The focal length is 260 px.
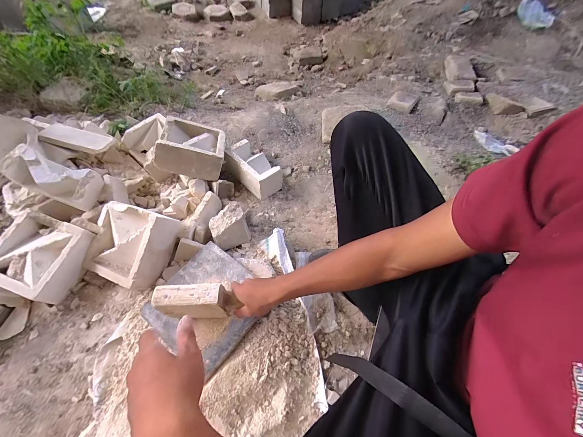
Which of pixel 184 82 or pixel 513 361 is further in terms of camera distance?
pixel 184 82

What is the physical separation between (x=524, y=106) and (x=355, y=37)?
3.537 ft

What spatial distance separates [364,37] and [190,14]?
1467 millimetres

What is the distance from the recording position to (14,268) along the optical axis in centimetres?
69.0

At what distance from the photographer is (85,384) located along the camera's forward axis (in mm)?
610

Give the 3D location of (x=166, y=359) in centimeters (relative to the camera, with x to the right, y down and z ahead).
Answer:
(-12.5, 14.2, 26.5)

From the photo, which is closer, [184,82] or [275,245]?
[275,245]

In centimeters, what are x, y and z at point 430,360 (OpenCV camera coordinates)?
(17.1, 17.6, 32.6)

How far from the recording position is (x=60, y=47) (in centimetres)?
126.0

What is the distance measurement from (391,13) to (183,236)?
2012 millimetres

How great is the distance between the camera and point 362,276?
0.424 m

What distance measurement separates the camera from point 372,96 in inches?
51.99

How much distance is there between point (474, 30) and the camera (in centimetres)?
167.7

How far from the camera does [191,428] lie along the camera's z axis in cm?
21.4

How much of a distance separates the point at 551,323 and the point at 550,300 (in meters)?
0.020

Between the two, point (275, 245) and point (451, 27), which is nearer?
point (275, 245)

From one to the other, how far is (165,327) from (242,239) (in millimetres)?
300

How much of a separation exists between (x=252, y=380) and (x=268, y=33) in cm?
238.5

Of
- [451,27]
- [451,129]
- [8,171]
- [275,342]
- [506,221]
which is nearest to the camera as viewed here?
[506,221]

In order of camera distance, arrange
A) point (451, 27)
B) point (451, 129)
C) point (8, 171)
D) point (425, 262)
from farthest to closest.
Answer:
point (451, 27), point (451, 129), point (8, 171), point (425, 262)

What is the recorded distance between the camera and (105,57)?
1.493 metres

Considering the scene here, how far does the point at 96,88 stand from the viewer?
3.904 ft

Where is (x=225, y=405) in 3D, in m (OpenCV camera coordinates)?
(-0.137, 0.384, 0.542)
